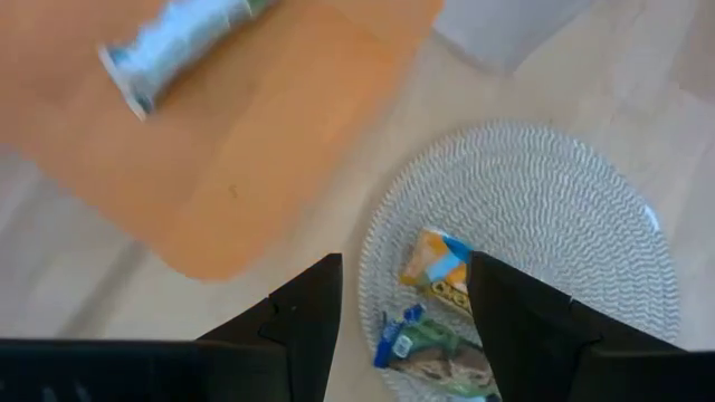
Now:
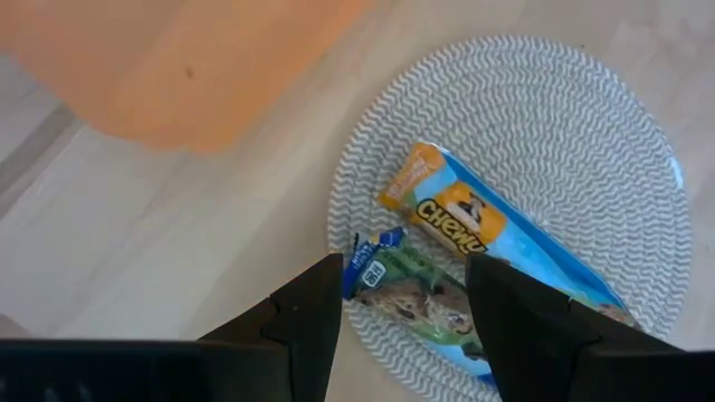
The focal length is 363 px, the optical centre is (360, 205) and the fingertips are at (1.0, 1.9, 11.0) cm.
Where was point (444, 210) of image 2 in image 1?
[452, 287]
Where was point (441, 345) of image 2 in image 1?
[467, 398]
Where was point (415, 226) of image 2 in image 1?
[431, 298]
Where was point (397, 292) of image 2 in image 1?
[423, 358]
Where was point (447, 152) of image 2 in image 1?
[449, 235]
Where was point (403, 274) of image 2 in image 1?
[426, 343]
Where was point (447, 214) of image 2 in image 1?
[455, 290]
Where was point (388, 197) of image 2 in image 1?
[406, 276]
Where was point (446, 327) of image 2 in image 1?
[469, 383]
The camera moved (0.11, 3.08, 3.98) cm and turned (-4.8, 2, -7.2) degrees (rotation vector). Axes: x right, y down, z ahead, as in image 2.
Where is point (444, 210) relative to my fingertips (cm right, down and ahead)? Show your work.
Match in image 1: (452, 287)
Lens distortion: small
Without the rotation = (452, 287) rotated by (4.8, -2, 7.2) degrees = (428, 265)
Parallax in y = 265 - 210 = 55 px
Pixels from centre = 265 - 205 = 60 px
Depth = (focal length * move down - pixels from centre * move ahead) / parallax = (363 * 3.08 - 60 * 3.98) / 55 = (1118.04 - 238.8) / 55 = 879.24 / 55 = 16.0 cm
Right of the camera = (x - centre x) * depth / focal length = (444 - 360) * 16.0 / 363 = 3.7 cm
Down from the camera = (y - centre y) * depth / focal length = (210 - 205) * 16.0 / 363 = 0.2 cm
Offset = (right, down, depth) - fingertips = (3.7, 0.2, 16.0) - (1.0, 1.9, 11.0) = (2.7, -1.7, 5.0) cm
If I closed now, would that point be between the fingertips? no
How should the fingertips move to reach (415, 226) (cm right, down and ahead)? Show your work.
Match in image 1: (431, 298)
Lens distortion: small
Without the rotation = (431, 298) rotated by (4.8, -2, 7.2) degrees = (407, 273)
Parallax in y = 273 - 226 = 47 px
Pixels from centre = 273 - 205 = 68 px
Depth = (focal length * move down - pixels from centre * move ahead) / parallax = (363 * 3.08 - 68 * 3.98) / 47 = (1118.04 - 270.64) / 47 = 847.4 / 47 = 18.0 cm
Right of the camera = (x - centre x) * depth / focal length = (415 - 360) * 18.0 / 363 = 2.7 cm
Down from the camera = (y - centre y) * depth / focal length = (226 - 205) * 18.0 / 363 = 1.0 cm
Offset = (right, down, depth) - fingertips = (2.7, 1.0, 18.0) - (1.0, 1.9, 11.0) = (1.7, -0.9, 7.0) cm
If I closed now, would that point be between the fingertips? no
